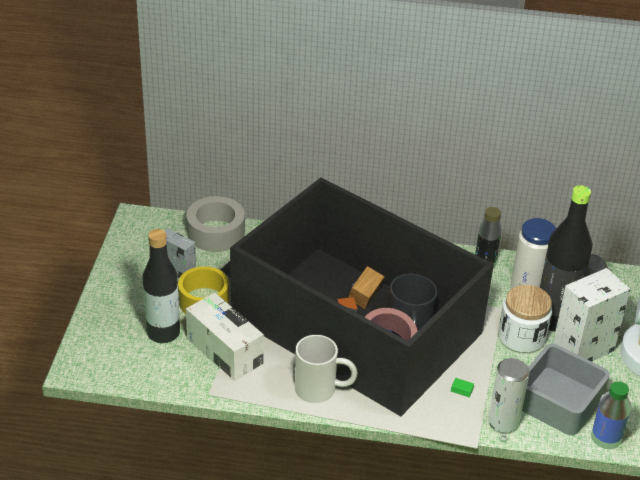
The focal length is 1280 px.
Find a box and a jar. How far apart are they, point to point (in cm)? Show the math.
Box: at (592, 315), depth ≈ 219.2 cm
Jar: at (531, 252), depth ≈ 232.2 cm
Offset across the image ≈ 13.5 cm
Depth offset = 232.2 − 219.2 = 13.0 cm
Straight-line distance = √(offset across the image² + depth offset²) = √(13.5² + 13.0²) = 18.7 cm
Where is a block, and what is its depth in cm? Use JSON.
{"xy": [462, 387], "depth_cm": 220.7}
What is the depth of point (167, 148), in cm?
279.1
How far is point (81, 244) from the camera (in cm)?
376.7
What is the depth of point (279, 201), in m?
2.84
